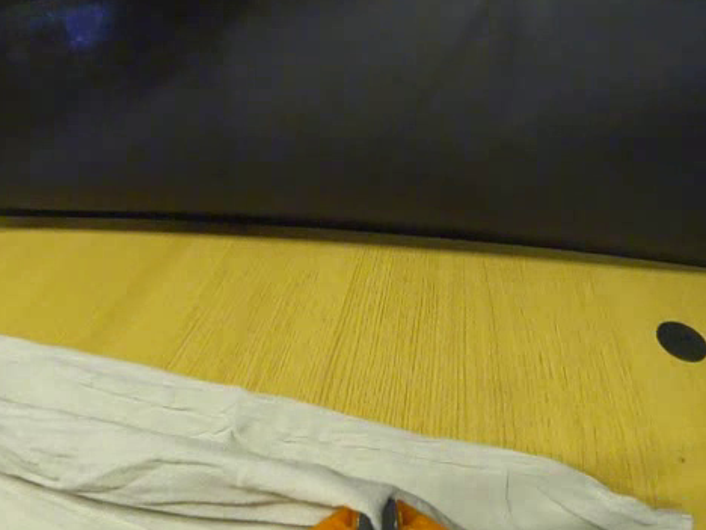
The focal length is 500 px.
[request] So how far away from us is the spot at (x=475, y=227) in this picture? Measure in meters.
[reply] 0.484 m
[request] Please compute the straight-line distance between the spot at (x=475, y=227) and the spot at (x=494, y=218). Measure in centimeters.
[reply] 2.2 cm
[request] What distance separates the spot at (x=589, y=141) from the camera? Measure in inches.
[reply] 15.7 in
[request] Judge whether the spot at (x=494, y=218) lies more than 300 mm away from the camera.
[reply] yep
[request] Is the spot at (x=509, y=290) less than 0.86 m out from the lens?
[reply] yep
